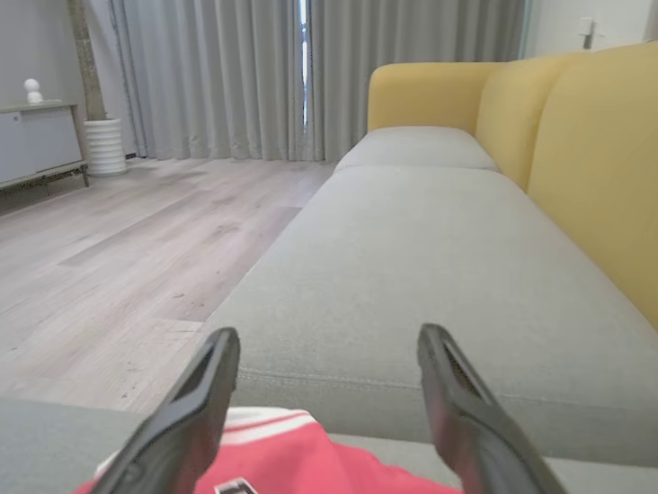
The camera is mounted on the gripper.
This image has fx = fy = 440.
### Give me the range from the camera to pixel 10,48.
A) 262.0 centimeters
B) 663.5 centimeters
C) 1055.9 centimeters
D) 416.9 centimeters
A) 262.0 centimeters

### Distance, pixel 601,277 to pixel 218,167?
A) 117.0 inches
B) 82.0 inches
A) 117.0 inches

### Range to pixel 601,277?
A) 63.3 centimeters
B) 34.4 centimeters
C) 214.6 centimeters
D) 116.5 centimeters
A) 63.3 centimeters

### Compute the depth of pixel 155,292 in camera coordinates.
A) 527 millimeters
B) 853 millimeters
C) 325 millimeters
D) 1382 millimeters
D) 1382 millimeters

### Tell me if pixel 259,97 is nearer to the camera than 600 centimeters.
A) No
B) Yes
B) Yes

